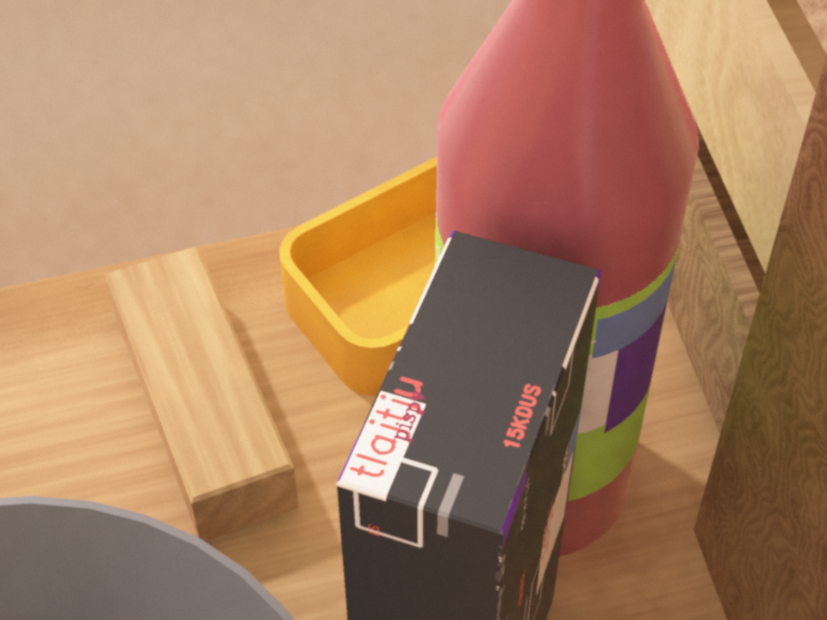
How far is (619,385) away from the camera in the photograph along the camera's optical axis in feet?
1.621

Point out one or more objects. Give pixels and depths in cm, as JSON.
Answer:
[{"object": "box", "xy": [471, 442], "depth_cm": 37.7}]

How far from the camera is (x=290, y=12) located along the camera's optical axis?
79.8 cm

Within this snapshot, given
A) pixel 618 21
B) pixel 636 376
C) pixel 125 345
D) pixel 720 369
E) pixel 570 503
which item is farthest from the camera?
pixel 125 345

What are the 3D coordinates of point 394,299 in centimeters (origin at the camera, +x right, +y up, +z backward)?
(-0.8, 0.5, -64.3)

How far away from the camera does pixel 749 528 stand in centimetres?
51.3

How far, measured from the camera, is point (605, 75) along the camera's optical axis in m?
0.404

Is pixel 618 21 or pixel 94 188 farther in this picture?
pixel 94 188

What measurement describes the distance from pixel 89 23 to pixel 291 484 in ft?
1.020

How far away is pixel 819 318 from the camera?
0.423 m

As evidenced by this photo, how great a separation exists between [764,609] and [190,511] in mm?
208

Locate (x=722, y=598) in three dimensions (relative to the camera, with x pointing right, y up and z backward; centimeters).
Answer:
(11.2, -10.4, -55.7)

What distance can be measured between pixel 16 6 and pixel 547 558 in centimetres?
41.7

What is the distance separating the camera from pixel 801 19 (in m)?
0.587

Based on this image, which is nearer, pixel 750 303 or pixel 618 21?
pixel 618 21

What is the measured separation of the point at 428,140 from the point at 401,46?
8.0 cm

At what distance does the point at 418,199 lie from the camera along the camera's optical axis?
65.9 centimetres

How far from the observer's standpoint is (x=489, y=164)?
1.395 feet
